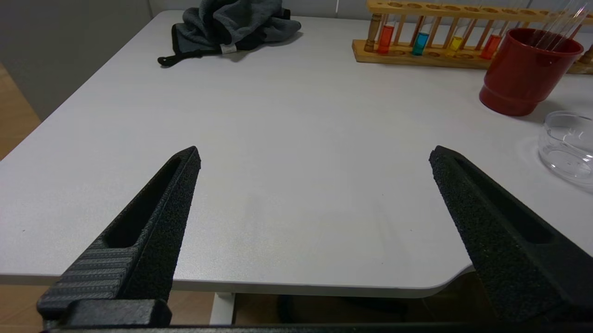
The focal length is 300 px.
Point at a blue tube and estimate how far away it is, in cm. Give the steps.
Position in the image: (423, 36)
Endpoints: (416, 55), (424, 33)
Size in the image = sqrt((424 - 416)^2 + (55 - 33)^2) = 23 px
True size ≈ 3.7 cm
Depth = focal length * true size / size in the image = 300 * 3.7 / 23 = 48.3 cm
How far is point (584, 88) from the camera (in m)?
0.45
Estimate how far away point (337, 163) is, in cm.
31.2
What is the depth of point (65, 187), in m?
0.28
